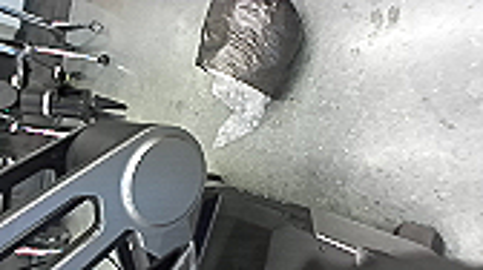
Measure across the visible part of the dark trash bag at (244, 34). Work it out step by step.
Physical size ~ 26.7 cm
Edge pixels: (208, 19), (295, 55)
Apparent size = sqrt((295 - 208)**2 + (55 - 19)**2) = 94 px
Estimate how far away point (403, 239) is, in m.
0.426
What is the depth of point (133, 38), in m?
1.434
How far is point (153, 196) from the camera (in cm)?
27.0
